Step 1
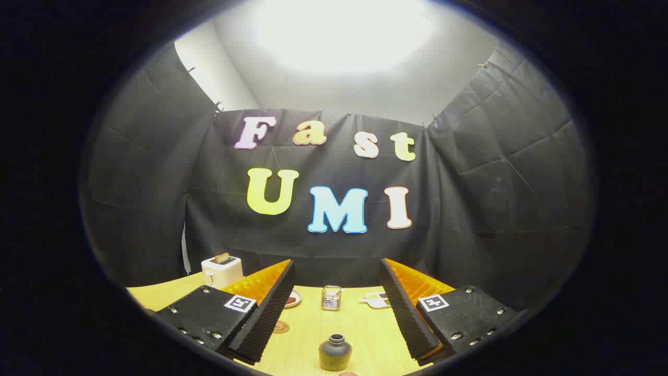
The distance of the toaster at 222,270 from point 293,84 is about 2.613 m.
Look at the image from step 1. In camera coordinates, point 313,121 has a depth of 1.123 m.
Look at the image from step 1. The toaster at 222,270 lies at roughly 0.499 m from the camera.
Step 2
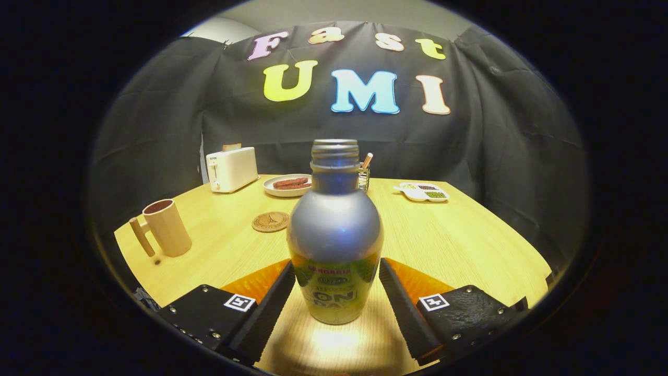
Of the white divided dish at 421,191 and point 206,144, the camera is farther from point 206,144.
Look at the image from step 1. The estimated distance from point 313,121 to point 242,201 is 0.797 m.
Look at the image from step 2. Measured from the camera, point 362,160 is 0.775 m away.
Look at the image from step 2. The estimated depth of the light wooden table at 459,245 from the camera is 0.247 m.
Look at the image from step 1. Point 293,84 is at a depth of 1.922 m.
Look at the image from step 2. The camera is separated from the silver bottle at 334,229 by 0.085 m.
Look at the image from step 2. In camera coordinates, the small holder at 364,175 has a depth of 0.485 m.
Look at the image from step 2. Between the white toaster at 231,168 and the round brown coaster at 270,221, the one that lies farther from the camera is the white toaster.
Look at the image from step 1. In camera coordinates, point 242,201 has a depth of 0.933 m.
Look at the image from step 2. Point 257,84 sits 0.714 m from the camera.
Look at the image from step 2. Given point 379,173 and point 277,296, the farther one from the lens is point 379,173.
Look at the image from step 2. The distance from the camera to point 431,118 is 0.638 m.
